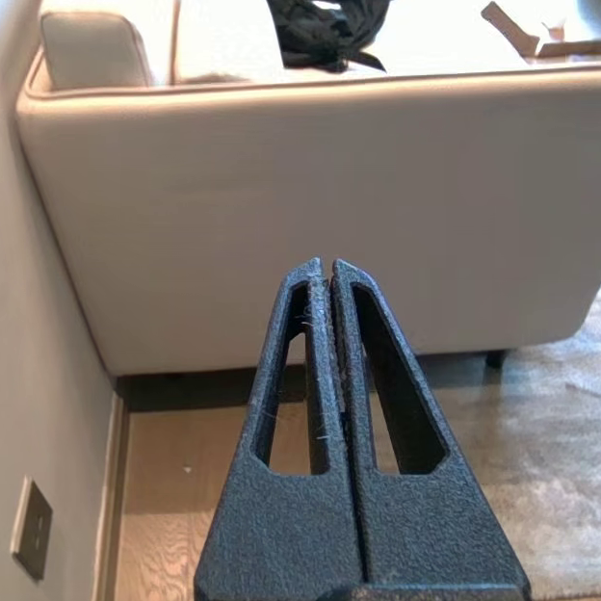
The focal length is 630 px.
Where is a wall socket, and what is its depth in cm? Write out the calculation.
Pixel: (30, 534)
Edges: (25, 569), (38, 489)
Span in the image = sqrt((38 - 25)^2 + (569 - 489)^2) = 81 px
True span: about 8.8 cm
Distance = focal length * true span / span in the image = 630 * 8.8 / 81 = 68.4 cm
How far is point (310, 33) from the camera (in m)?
1.242
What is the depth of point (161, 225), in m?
0.850
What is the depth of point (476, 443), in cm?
116.9
